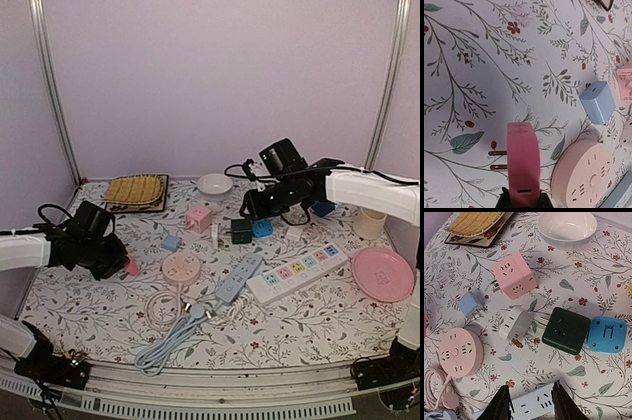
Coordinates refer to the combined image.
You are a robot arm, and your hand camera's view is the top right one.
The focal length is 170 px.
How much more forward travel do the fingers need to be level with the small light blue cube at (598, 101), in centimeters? Around 11.8 centimeters.
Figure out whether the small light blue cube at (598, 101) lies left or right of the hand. Right.
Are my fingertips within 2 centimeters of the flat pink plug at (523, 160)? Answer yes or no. No.
